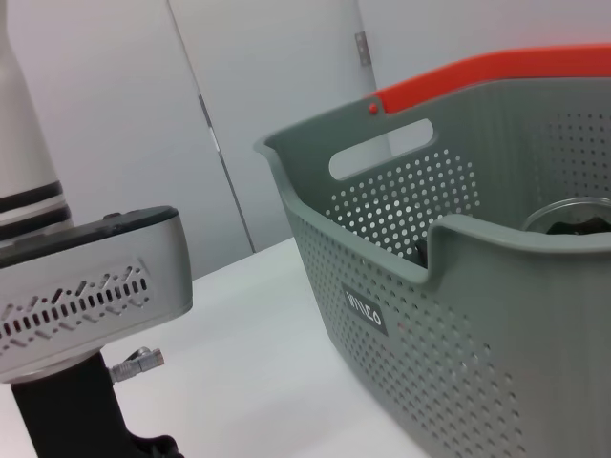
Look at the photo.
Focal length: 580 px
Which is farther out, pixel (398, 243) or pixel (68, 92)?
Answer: Pixel (68, 92)
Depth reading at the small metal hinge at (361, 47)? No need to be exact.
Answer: Around 778mm
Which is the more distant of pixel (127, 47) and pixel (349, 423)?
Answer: Pixel (127, 47)
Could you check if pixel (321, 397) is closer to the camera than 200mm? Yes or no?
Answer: No
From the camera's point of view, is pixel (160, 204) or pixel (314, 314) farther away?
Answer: Pixel (160, 204)
